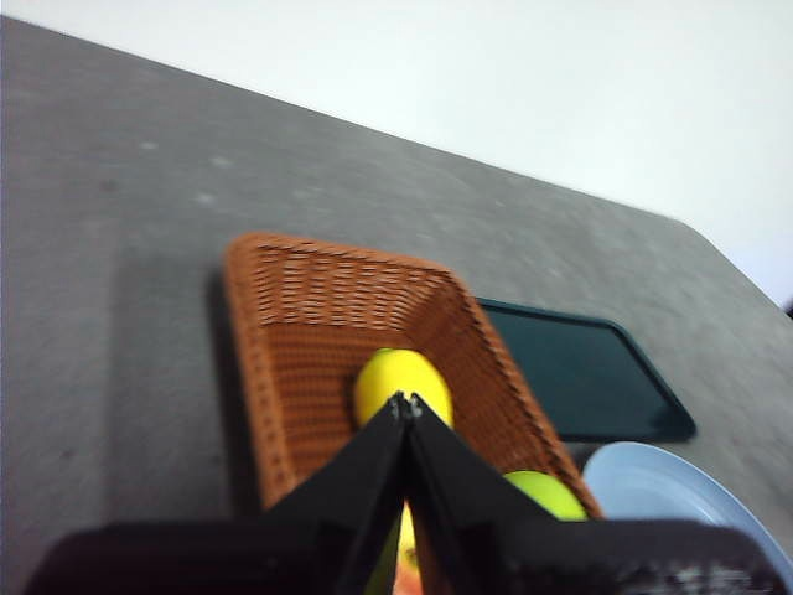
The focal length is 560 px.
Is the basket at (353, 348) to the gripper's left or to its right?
left

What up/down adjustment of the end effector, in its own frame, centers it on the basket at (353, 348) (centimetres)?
down 11.2

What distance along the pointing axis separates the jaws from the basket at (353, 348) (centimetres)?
26.7

